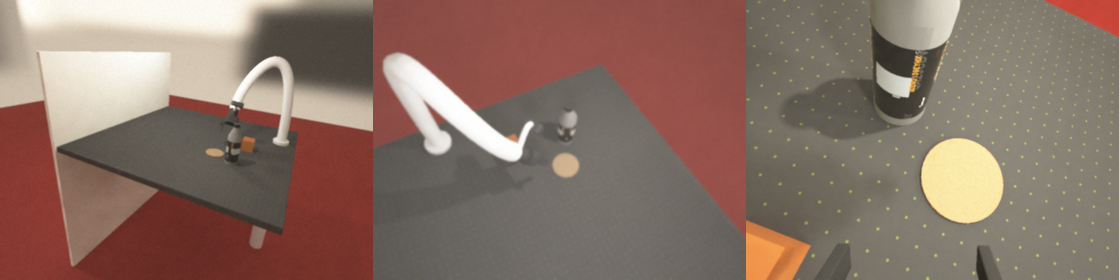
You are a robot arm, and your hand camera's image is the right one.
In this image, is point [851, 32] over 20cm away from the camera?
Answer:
yes
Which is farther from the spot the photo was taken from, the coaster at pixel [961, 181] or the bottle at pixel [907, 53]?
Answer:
coaster
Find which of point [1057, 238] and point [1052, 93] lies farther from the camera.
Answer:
point [1052, 93]
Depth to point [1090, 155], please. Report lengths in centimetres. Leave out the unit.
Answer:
30
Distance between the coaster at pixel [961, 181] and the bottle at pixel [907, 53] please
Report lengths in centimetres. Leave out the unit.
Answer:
15
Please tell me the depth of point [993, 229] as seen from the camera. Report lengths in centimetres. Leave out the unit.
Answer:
24
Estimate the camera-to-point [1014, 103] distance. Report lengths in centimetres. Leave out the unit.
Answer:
31
